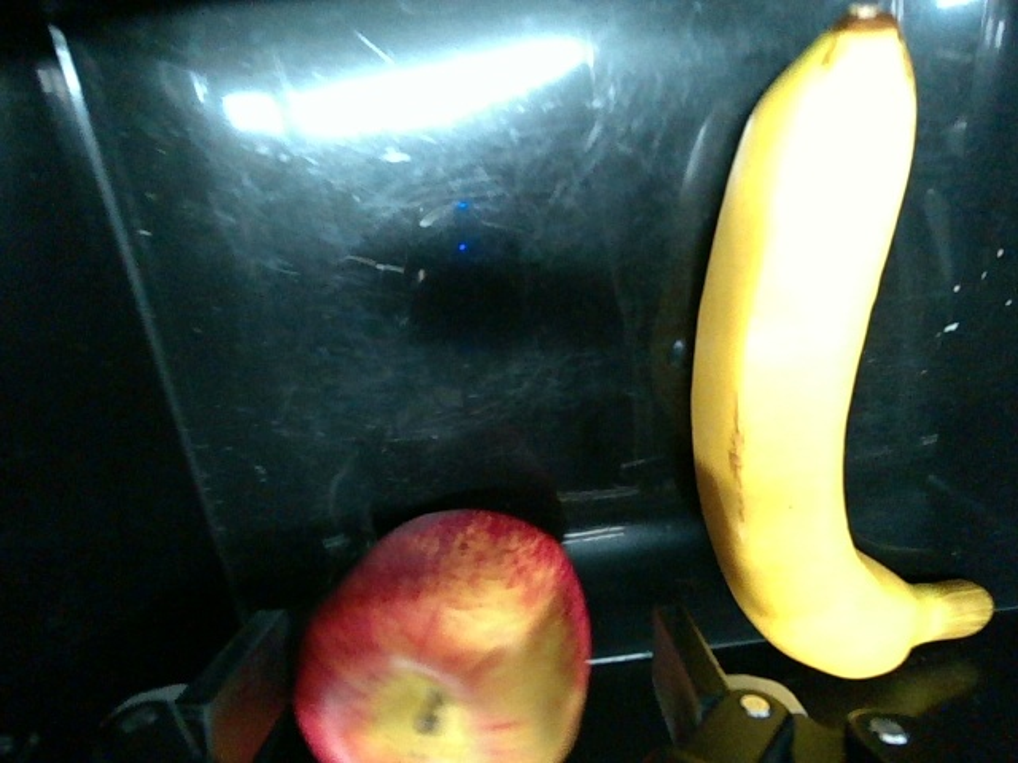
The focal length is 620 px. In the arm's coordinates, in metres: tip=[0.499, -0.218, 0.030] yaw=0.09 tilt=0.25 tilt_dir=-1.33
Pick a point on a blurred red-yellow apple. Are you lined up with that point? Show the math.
Blurred red-yellow apple: pixel (447, 635)
Where the gripper would land: (475, 621)
Gap right in the picture ≈ -0.005 m
Gap up in the picture ≈ 0.015 m, ignoring height (the point only appears below the landing spot because of the viewpoint)
Picture right, in the arm's axes = (cos(yaw), sin(yaw)) = (cos(0.09), sin(0.09)) = (0.996, 0.090)
Picture up, in the arm's axes = (-sin(yaw), cos(yaw)) = (-0.090, 0.996)
Move = gap right · picture right + gap up · picture up = -0.005 · (0.996, 0.090) + 0.015 · (-0.090, 0.996) = (-0.006, 0.014) m
Goal = tip + move = (0.499, -0.218) + (-0.006, 0.014) = (0.493, -0.204) m
Length of the move = √((-0.006)² + 0.014²) = 0.015 m
Lined up (within 0.02 m)? 0.015 < 0.02, so yes
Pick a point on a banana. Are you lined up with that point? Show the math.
Banana: pixel (797, 367)
Where the gripper would land: (475, 621)
Gap right in the picture ≈ 0.083 m
Gap up in the picture ≈ 0.066 m
Picture right, in the arm's axes = (cos(yaw), sin(yaw)) = (cos(0.09), sin(0.09)) = (0.996, 0.090)
Picture up, in the arm's axes = (-sin(yaw), cos(yaw)) = (-0.090, 0.996)
Move = gap right · picture right + gap up · picture up = 0.083 · (0.996, 0.090) + 0.066 · (-0.090, 0.996) = (0.077, 0.073) m
Goal = tip + move = (0.499, -0.218) + (0.077, 0.073) = (0.576, -0.145) m
Length of the move = √(0.077² + 0.073²) = 0.106 m
Lined up (within 0.02 m)? 0.106 ≥ 0.02, so no
